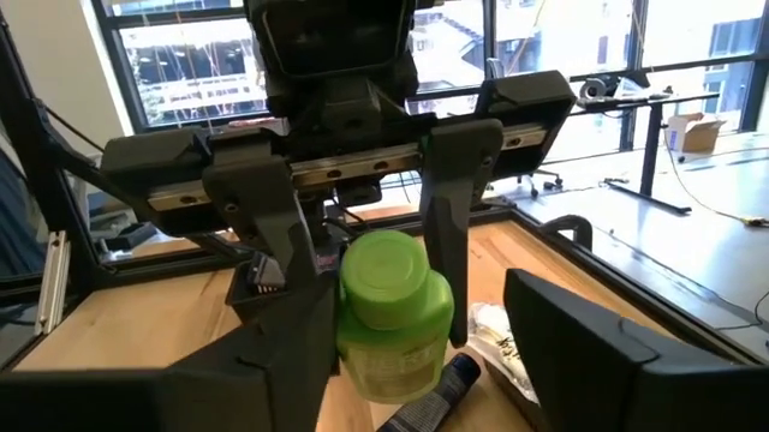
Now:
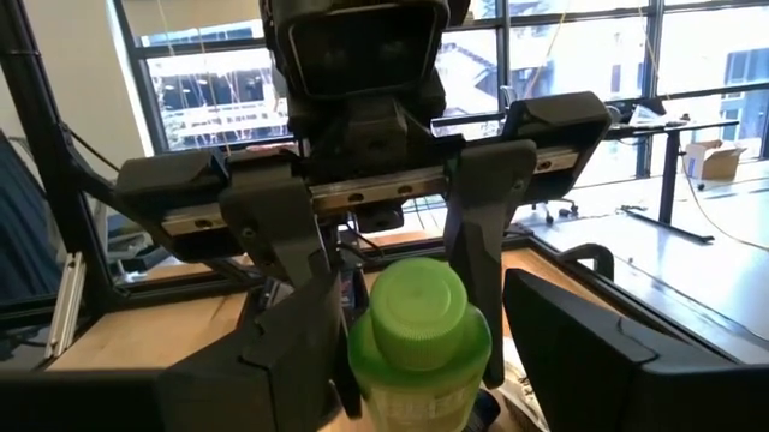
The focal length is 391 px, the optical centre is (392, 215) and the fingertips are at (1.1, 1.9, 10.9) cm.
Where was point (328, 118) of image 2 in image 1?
[306, 98]
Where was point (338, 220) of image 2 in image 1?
[323, 195]
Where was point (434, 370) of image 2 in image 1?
[401, 329]
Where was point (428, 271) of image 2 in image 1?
[393, 242]
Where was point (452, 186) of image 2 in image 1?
[425, 162]
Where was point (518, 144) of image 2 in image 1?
[485, 123]
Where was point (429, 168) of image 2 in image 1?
[404, 145]
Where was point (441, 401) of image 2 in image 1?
[410, 357]
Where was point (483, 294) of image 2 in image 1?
[450, 263]
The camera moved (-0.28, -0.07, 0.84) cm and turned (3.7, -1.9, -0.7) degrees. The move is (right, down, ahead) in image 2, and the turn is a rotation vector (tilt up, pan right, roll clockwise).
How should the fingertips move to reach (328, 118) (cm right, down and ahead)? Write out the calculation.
Same point in image 1: (306, 98)
Lens distortion: small
With the camera's turn undone = (306, 98) rotated by (-3.7, 1.9, 0.7) degrees = (322, 125)
Parallax in y = 125 - 118 = 7 px, too small to triangulate
Depth ≈ 15.1 cm
Right of the camera = (x - centre x) × depth / focal length = (328 - 392) × 15.1 / 391 = -2.5 cm
Down from the camera = (y - centre y) × depth / focal length = (118 - 215) × 15.1 / 391 = -3.7 cm
From the fingertips = (right, down, depth) - fingertips = (-2.5, -3.7, 15.1) - (1.1, 1.9, 10.9) = (-3.6, -5.6, 4.2) cm
Is that point where the fingertips would close? no
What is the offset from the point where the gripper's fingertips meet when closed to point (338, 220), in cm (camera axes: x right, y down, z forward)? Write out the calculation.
Same point in image 1: (323, 195)
Lens distortion: small
With the camera's turn undone = (323, 195) rotated by (-3.7, 1.9, 0.7) degrees = (336, 220)
Parallax in x = 336 - 338 = -2 px, too small to triangulate
Depth ≈ 17.6 cm
Right of the camera = (x - centre x) × depth / focal length = (338 - 392) × 17.6 / 391 = -2.4 cm
Down from the camera = (y - centre y) × depth / focal length = (220 - 215) × 17.6 / 391 = 0.2 cm
From the fingertips = (right, down, depth) - fingertips = (-2.4, 0.2, 17.6) - (1.1, 1.9, 10.9) = (-3.5, -1.7, 6.7) cm
Is that point where the fingertips would close? no
